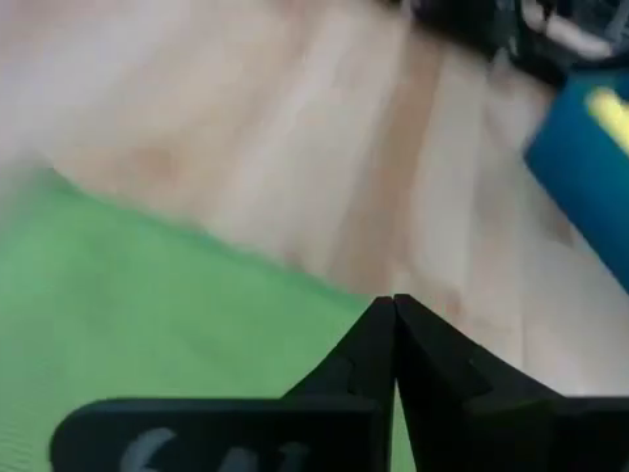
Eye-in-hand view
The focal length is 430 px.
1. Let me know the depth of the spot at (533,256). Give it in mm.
The camera sees the spot at (533,256) at a depth of 286 mm.
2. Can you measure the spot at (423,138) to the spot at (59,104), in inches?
The distance from the spot at (423,138) to the spot at (59,104) is 9.4 in.
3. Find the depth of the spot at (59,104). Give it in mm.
The estimated depth of the spot at (59,104) from the camera is 249 mm.
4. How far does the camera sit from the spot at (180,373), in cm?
The z-distance from the camera to the spot at (180,373) is 18.7 cm.
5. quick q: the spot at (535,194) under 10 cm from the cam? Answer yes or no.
No.
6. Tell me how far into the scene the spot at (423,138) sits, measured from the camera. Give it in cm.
Seen from the camera, the spot at (423,138) lies at a depth of 32.4 cm.
